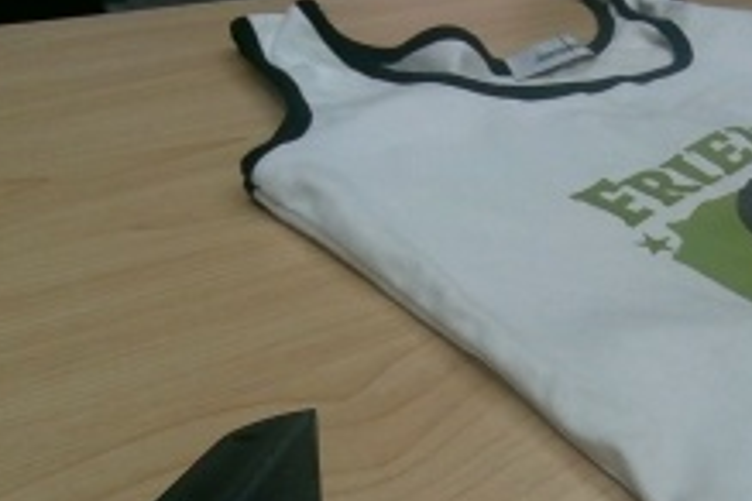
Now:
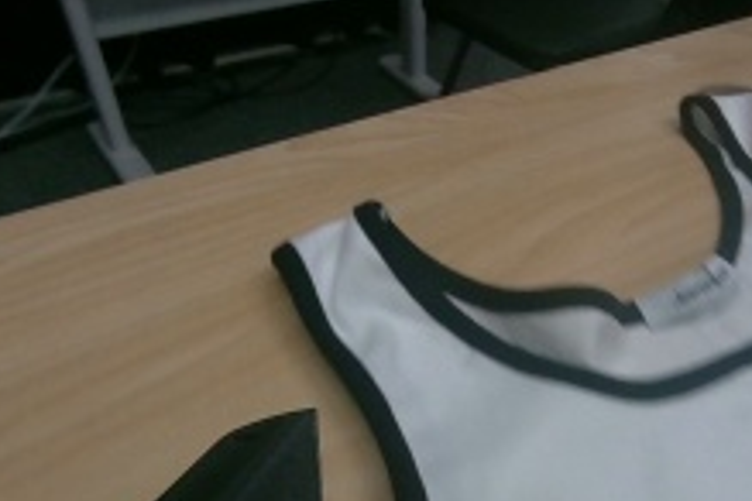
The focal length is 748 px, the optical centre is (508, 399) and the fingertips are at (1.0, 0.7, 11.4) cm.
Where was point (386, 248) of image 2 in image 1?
[316, 22]
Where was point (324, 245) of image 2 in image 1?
[269, 22]
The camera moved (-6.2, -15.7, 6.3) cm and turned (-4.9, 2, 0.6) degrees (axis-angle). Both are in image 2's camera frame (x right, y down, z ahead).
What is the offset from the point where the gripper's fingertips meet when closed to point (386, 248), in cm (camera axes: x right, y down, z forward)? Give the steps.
Match in image 1: (316, 22)
Lens distortion: small
Corrected for the turn = (316, 22) rotated by (4.9, -2, -0.6) degrees = (273, -64)
Disparity in y = -64 − 248 = -312 px
Pixels from centre = -64 − 399 = -463 px
Depth = (focal length × move down − pixels from centre × move ahead) / disparity = (748 × (-15.7) − (-463) × 6.3) / (-312) = (-11743.6 − (-2916.9)) / (-312) = -8826.7 / (-312) = 28.3 cm
Right of the camera = (x − centre x) × depth / focal length = (386 − 508) × 28.3 / 748 = -4.6 cm
Down from the camera = (y − centre y) × depth / focal length = (248 − 399) × 28.3 / 748 = -5.7 cm
Offset = (right, down, depth) − fingertips = (-4.6, -5.7, 28.3) − (1.0, 0.7, 11.4) = (-5.6, -6.4, 16.9) cm
Between the fingers? no
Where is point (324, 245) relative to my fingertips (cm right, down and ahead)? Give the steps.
Match in image 1: (269, 22)
Lens distortion: small
Corrected for the turn = (269, 22) rotated by (4.9, -2, -0.6) degrees = (223, -65)
Disparity in y = -65 − 245 = -310 px
Pixels from centre = -65 − 399 = -464 px
Depth = (focal length × move down − pixels from centre × move ahead) / disparity = (748 × (-15.7) − (-464) × 6.3) / (-310) = (-11743.6 − (-2923.2)) / (-310) = -8820.4 / (-310) = 28.5 cm
Right of the camera = (x − centre x) × depth / focal length = (324 − 508) × 28.5 / 748 = -7.0 cm
Down from the camera = (y − centre y) × depth / focal length = (245 − 399) × 28.5 / 748 = -5.9 cm
Offset = (right, down, depth) − fingertips = (-7.0, -5.9, 28.5) − (1.0, 0.7, 11.4) = (-8.0, -6.6, 17.1) cm
Between the fingers? no
